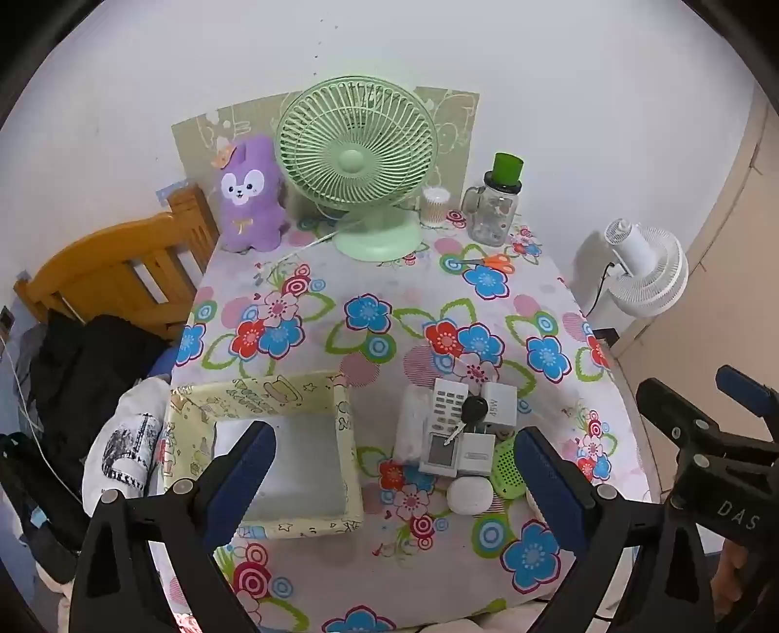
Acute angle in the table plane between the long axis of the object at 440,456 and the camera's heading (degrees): 11
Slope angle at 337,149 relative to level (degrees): 88
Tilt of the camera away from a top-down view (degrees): 38
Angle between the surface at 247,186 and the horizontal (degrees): 57
